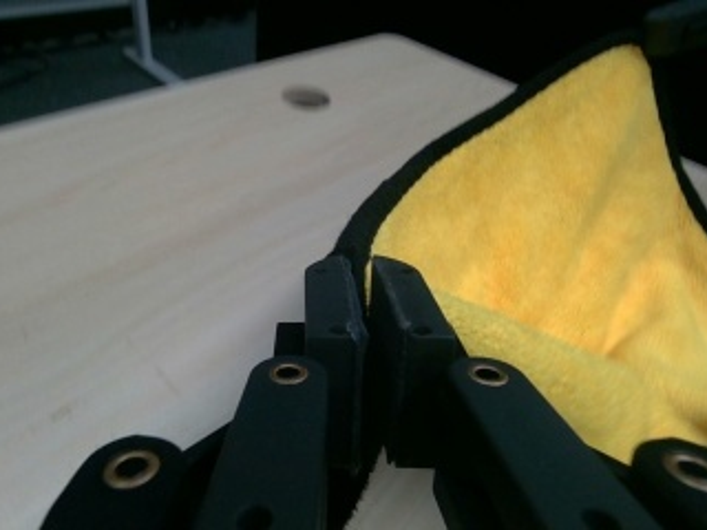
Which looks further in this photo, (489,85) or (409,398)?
(489,85)

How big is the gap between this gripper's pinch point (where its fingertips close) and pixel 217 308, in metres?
0.17

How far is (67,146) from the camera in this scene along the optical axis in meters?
0.35

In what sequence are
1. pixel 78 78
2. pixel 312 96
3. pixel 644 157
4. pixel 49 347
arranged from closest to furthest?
1. pixel 49 347
2. pixel 644 157
3. pixel 312 96
4. pixel 78 78

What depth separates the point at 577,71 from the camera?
0.28 metres

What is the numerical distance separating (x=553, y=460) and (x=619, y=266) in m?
0.28

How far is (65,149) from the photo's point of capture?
0.35 metres

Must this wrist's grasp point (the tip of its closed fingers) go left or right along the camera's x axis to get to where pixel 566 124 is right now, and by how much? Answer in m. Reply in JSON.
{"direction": "right", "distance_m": 0.118}

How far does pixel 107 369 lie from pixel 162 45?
2.46 meters

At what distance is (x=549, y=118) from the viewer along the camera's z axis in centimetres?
26.9

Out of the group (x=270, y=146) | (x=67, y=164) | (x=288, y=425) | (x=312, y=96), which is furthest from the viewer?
(x=312, y=96)

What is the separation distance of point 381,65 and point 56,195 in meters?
0.40

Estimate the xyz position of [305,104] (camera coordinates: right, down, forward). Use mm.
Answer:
(-47, -157, 468)

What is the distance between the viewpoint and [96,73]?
192.6 centimetres

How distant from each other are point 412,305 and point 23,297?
248 mm

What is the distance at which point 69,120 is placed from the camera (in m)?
0.38

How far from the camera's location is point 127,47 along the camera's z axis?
2142mm

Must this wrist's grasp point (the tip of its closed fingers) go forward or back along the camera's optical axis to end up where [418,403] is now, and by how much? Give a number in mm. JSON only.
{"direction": "back", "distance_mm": 33}

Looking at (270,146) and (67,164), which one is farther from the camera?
(270,146)

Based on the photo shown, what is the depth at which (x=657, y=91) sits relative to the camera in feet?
1.04

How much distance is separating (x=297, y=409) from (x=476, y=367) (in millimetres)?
29

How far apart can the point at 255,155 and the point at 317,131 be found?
0.07 meters

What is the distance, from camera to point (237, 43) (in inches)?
95.15

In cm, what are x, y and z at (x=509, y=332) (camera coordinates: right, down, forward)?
(6.2, 2.7, 19.7)

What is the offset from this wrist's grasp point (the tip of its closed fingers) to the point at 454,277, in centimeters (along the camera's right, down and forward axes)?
(4.4, -0.2, 10.4)

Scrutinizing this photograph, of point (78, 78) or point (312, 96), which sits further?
point (78, 78)

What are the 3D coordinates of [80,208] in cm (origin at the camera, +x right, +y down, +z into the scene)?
(-18.1, -3.7, 30.5)
